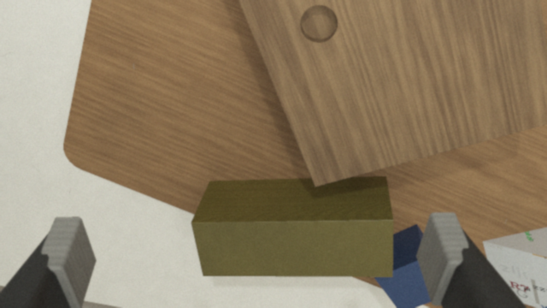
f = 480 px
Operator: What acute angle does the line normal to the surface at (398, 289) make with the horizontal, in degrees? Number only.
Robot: 90
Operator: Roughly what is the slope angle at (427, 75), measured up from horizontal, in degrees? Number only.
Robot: 0
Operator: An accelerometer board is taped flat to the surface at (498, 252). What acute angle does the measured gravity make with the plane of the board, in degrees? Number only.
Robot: 49
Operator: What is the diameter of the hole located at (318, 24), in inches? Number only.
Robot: 0.7
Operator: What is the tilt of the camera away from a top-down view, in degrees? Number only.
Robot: 29
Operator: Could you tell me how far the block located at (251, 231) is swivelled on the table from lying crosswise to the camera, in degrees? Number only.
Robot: 6
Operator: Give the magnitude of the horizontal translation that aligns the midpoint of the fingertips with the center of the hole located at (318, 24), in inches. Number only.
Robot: 0.8
